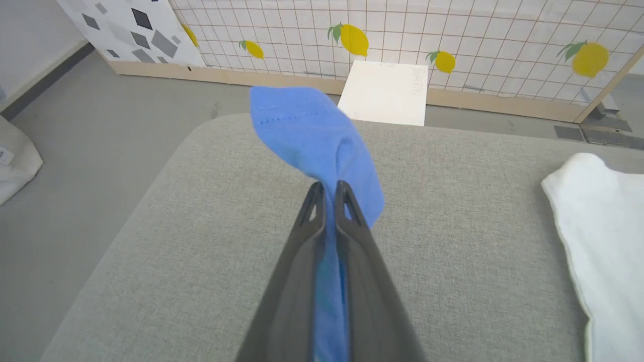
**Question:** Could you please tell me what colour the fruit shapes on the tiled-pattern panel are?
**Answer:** The fruit shapes are yellow.

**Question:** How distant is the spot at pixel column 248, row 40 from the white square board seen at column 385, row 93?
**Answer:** 48.5cm

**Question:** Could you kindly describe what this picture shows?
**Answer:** A gripper holds a piece of blue cloth above a grey surface, with a white cloth to the right and a grid-patterned panel decorated with fruit shapes in the background.

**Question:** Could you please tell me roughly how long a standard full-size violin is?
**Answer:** A full-size violin is about 60 centimetres long.

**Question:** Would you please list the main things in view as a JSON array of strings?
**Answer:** ["gripper", "blue cloth", "white cloth", "grey surface", "white square piece", "panel with a grid pattern and yellow fruit shapes", "grey floor"]

